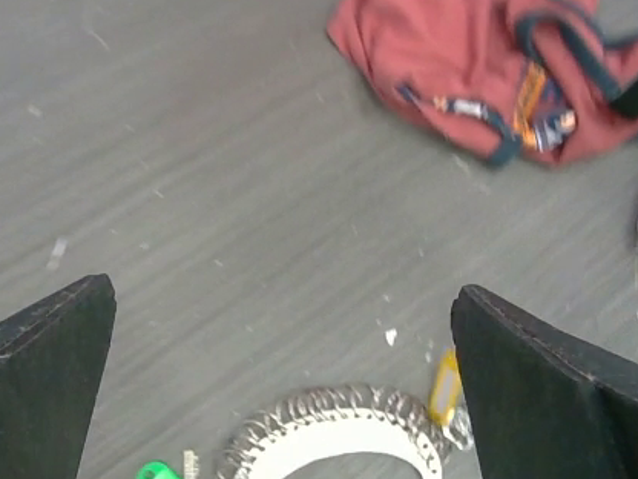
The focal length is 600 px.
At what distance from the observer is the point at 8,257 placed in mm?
408

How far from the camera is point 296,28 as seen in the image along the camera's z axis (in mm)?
511

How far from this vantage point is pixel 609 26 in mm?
547

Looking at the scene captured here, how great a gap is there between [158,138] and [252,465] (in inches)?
9.72

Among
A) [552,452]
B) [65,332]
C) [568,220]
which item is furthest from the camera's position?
[568,220]

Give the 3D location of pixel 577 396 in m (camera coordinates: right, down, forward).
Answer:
(0.037, 0.022, 0.088)

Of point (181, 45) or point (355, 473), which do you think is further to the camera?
point (181, 45)

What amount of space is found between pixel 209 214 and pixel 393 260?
0.138 metres

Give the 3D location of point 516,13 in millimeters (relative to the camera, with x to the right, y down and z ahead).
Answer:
(155, -179, 476)

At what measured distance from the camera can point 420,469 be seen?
1.254ft

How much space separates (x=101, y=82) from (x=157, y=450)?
0.937ft

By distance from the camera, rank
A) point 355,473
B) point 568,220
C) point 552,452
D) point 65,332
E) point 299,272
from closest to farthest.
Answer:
1. point 552,452
2. point 65,332
3. point 355,473
4. point 299,272
5. point 568,220

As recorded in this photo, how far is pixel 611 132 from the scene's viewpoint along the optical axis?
0.479m

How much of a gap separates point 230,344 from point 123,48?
0.264 meters

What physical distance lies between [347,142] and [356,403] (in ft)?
0.652

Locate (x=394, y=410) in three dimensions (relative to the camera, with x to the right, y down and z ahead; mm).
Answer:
(49, 111, 396)

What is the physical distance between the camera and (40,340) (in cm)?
10.5

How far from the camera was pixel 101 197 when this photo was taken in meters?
0.432

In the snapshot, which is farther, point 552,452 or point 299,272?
point 299,272

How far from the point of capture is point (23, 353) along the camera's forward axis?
98mm

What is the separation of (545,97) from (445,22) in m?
0.100

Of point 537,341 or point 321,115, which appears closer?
point 537,341

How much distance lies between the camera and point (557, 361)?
0.095 meters
